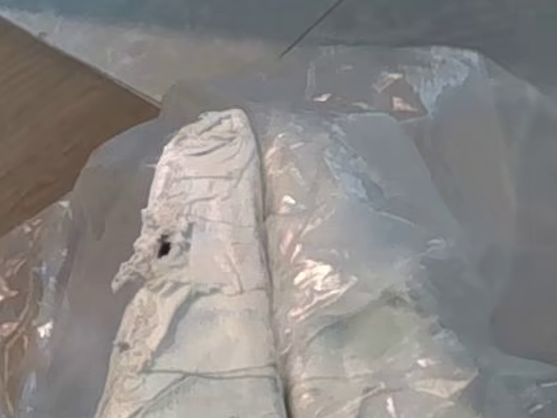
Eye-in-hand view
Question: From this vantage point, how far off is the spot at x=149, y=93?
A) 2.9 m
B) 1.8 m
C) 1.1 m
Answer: C

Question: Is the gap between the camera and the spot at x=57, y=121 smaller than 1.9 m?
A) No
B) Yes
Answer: B

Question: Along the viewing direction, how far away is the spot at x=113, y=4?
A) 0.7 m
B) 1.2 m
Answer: B

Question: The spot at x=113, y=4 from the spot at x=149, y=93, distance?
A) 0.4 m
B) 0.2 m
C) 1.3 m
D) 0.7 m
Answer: B

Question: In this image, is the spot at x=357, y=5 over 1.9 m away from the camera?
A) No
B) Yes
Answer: A

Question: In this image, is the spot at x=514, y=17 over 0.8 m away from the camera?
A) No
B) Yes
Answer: B

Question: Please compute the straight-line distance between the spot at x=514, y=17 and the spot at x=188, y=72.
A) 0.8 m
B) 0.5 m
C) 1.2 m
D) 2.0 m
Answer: B

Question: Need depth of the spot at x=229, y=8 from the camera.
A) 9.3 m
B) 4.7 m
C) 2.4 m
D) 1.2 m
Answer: D

